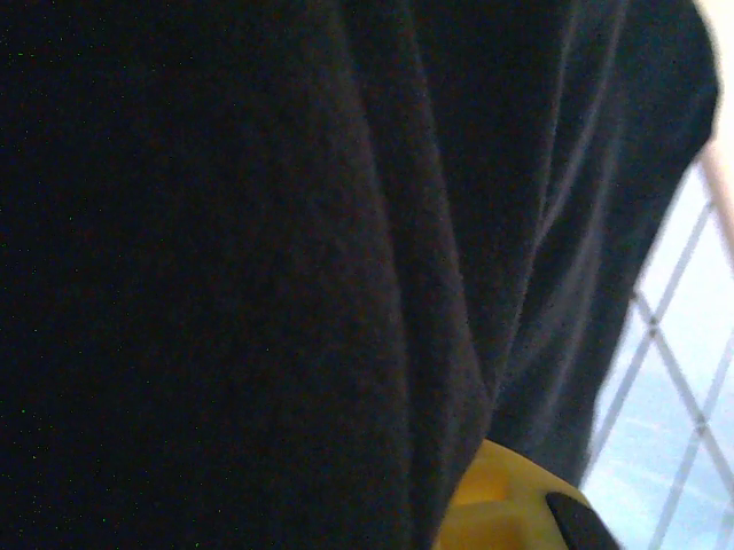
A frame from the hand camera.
How long would a straight line from the spot at pixel x=515, y=222 to the spot at pixel x=671, y=487 be?
[a] 253 millimetres [b] 957 millimetres [c] 394 millimetres [d] 614 millimetres
Answer:
a
I want to know how far the spot at pixel x=680, y=214 is from the camera.
[a] 252 millimetres [b] 142 millimetres
Answer:
a
Depth of the spot at pixel x=616, y=418 from the viewer?
[a] 225 millimetres [b] 499 millimetres [c] 151 millimetres [d] 335 millimetres
Answer:
a
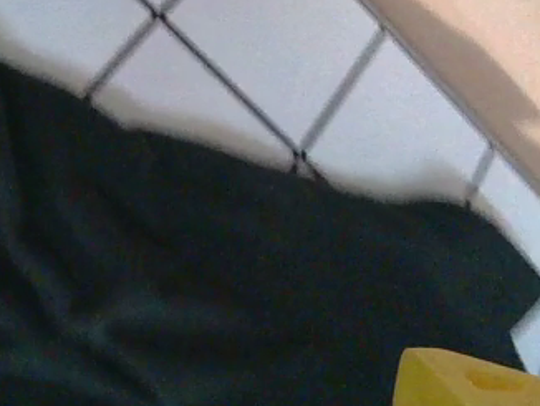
How long would a straight line from the spot at pixel x=496, y=178 to the spot at pixel x=22, y=12 be?
[a] 184 millimetres [b] 287 millimetres
Answer:
b
I want to know how far the spot at pixel x=496, y=178 is from the camera.
[a] 288 millimetres [b] 412 millimetres
Answer:
b
Depth of the spot at pixel x=181, y=216 from the viewer?
[a] 196 millimetres [b] 295 millimetres
Answer:
b
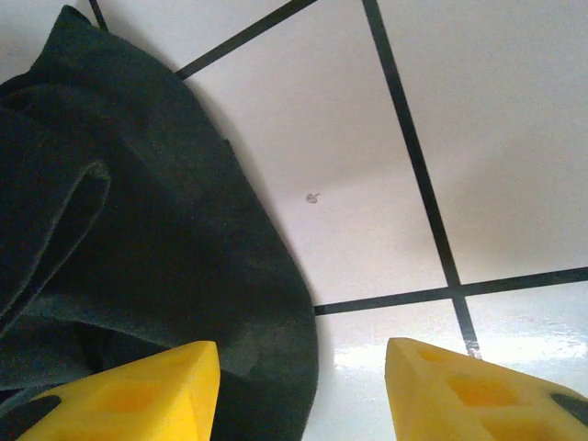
How long would a straight line from the spot at pixel x=166, y=31 to the spot at pixel x=365, y=267 be?
[a] 113 millimetres [b] 160 millimetres
Answer:
a
I want to know how far the spot at pixel x=283, y=260 is from the camera.
[a] 135 millimetres [b] 538 millimetres [c] 68 millimetres [d] 270 millimetres
Answer:
a
Depth of the spot at pixel x=559, y=153 from the viewer?
[a] 51 millimetres [b] 94 millimetres
Answer:
b
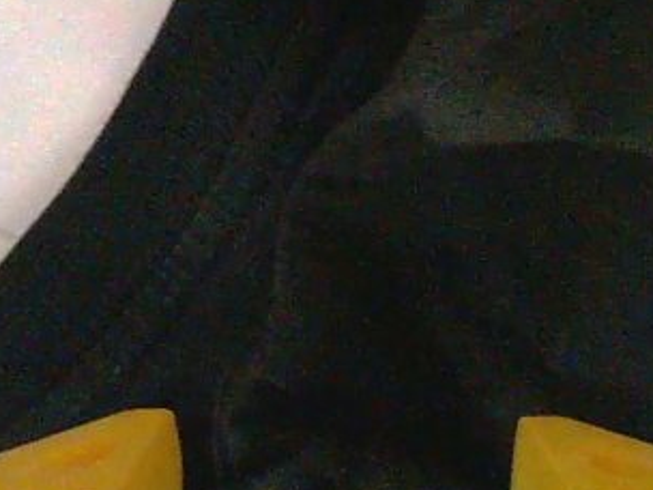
How long would a straight line from the spot at pixel x=349, y=112 to the spot at pixel x=596, y=121 be?
[a] 35 millimetres [b] 9 millimetres [c] 18 millimetres
Answer:
a
I want to know how far the spot at pixel x=258, y=319 is from the camera.
[a] 239 millimetres [b] 442 millimetres [c] 817 millimetres [d] 129 millimetres
Answer:
d
Depth of the spot at pixel x=349, y=112 from the viewer?
[a] 181 millimetres [b] 264 millimetres [c] 123 millimetres
Answer:
c
